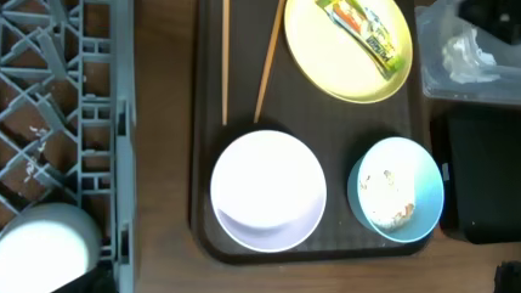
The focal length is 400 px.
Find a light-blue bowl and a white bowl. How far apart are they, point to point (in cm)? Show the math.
Light-blue bowl: at (396, 153), depth ≈ 48.8 cm
White bowl: at (269, 186), depth ≈ 43.1 cm
Offset across the image ≈ 15.7 cm
Depth offset = 48.8 − 43.1 = 5.7 cm
Straight-line distance = √(offset across the image² + depth offset²) = √(15.7² + 5.7²) = 16.7 cm
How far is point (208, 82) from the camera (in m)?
0.44
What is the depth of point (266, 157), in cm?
42.2
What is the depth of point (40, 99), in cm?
34.9
